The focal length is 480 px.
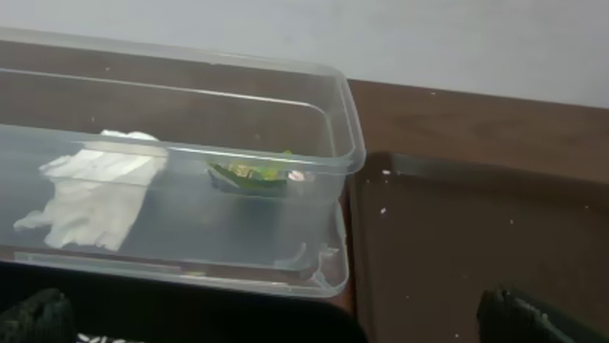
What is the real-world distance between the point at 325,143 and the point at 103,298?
179 mm

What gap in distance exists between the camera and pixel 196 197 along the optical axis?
280mm

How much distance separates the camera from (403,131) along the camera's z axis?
0.517 meters

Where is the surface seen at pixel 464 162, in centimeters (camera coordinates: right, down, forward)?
(14.8, -0.9, 45.7)

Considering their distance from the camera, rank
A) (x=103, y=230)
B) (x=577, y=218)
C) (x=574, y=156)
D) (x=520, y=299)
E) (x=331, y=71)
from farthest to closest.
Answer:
(x=574, y=156), (x=577, y=218), (x=331, y=71), (x=103, y=230), (x=520, y=299)

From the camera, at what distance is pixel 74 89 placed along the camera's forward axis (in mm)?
369

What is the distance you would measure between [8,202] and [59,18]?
1.238ft

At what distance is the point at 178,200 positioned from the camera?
0.282m

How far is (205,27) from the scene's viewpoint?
58.1 centimetres

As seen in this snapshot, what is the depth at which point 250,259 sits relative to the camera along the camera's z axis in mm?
317

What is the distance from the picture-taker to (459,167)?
456 mm

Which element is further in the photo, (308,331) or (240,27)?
(240,27)

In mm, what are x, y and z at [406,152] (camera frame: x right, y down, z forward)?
(101, -20, 483)

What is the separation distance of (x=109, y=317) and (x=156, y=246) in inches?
2.28

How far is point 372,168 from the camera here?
44.0cm

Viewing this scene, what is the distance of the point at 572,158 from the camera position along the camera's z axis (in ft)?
1.728

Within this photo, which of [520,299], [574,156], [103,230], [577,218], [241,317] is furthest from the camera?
[574,156]

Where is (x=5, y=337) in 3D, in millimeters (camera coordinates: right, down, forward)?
(-46, 25, 71)

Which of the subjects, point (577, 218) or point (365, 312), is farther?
point (577, 218)

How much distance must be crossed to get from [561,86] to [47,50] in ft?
1.989

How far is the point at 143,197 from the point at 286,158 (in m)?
0.091

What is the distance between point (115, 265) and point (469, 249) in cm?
25.6

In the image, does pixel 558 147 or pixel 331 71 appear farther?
pixel 558 147
